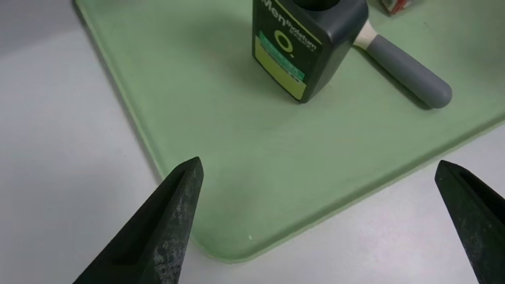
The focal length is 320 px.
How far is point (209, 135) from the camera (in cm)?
25.1
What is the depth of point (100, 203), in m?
0.234
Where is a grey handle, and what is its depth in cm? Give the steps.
Location: (421, 81)
Edge pixels: (372, 41), (448, 103)
Size in the image = sqrt((448 - 372)^2 + (103 - 41)^2) = 98 px
Physical size ≈ 8.3 cm
Distance = focal length * physical size / size in the image = 320 * 8.3 / 98 = 27.1 cm
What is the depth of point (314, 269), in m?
0.252
